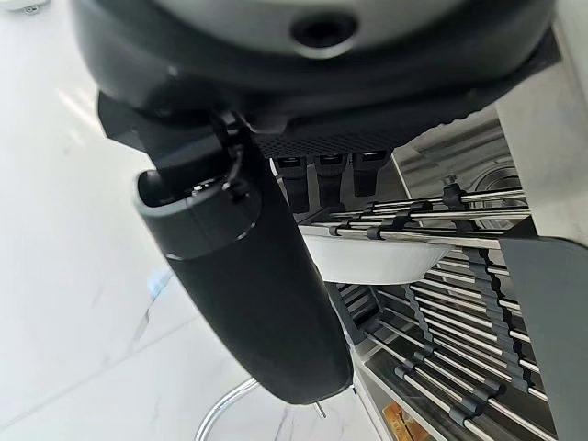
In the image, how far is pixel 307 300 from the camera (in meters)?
0.07

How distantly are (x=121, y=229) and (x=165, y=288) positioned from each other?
0.405 ft

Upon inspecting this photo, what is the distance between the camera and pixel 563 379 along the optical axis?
0.361ft

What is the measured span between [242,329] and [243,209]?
31mm

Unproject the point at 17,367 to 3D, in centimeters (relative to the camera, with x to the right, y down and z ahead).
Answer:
(-43.0, 21.7, 42.3)

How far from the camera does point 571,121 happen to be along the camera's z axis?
7.4 cm

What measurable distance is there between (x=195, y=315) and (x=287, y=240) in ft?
1.60

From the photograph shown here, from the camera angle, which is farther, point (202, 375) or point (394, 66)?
point (202, 375)

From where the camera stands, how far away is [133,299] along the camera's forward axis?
1.536 feet

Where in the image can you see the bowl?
(367, 257)

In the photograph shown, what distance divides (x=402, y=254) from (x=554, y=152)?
0.10m

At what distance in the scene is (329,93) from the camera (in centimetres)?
4.9

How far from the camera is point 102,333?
458 millimetres

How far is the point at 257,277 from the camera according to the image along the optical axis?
0.208ft

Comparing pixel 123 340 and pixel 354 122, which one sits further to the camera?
pixel 123 340

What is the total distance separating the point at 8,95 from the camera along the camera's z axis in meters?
0.42

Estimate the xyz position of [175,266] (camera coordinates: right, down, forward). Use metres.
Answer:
(-0.026, 0.008, 0.061)

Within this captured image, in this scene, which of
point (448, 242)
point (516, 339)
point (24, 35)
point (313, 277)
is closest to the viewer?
point (313, 277)
